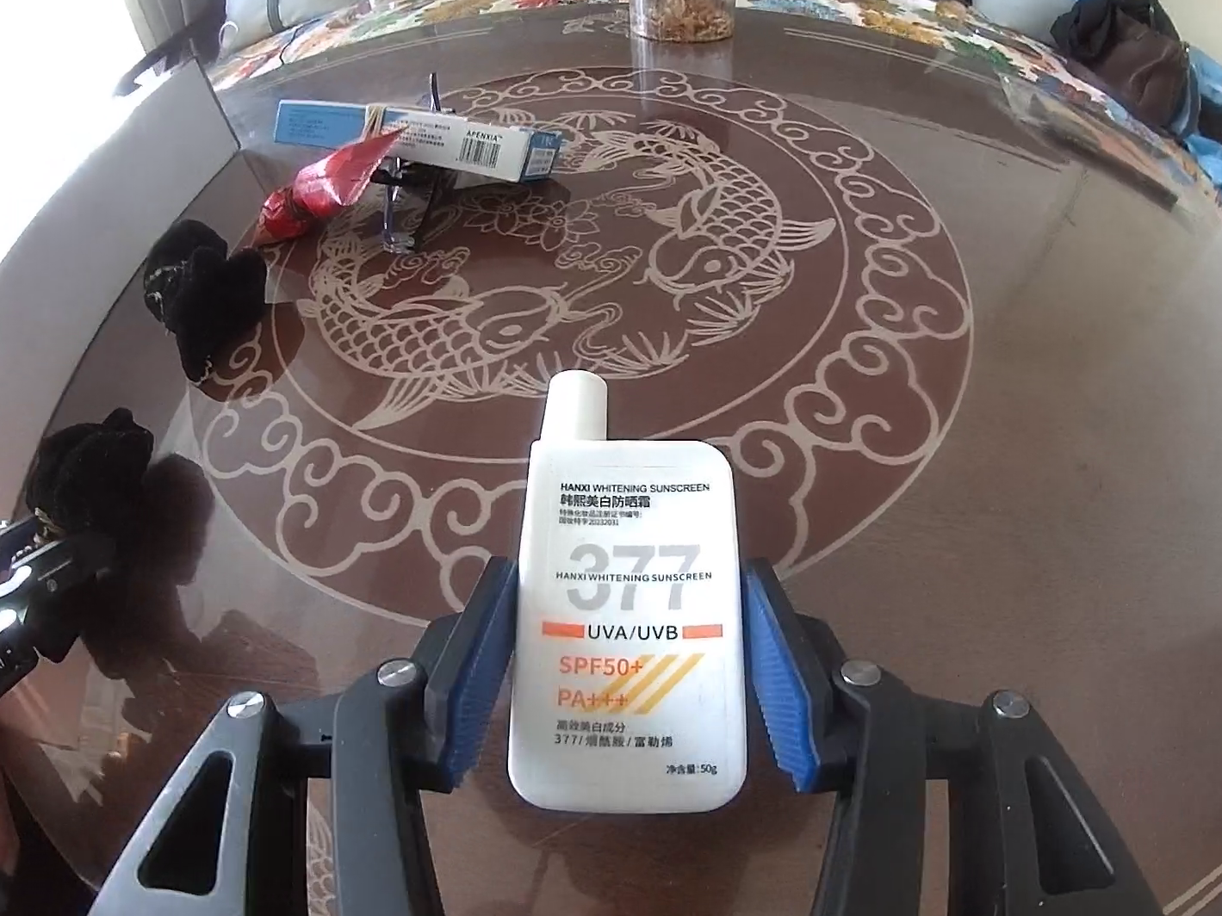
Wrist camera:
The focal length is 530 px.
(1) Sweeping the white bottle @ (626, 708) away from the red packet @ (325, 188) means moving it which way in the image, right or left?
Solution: right
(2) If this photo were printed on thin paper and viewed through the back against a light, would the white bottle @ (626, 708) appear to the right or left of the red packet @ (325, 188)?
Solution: left
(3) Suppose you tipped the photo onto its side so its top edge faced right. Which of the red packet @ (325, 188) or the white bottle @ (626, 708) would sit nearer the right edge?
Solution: the red packet
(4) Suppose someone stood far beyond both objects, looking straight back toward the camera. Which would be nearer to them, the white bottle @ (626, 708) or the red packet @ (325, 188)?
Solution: the red packet
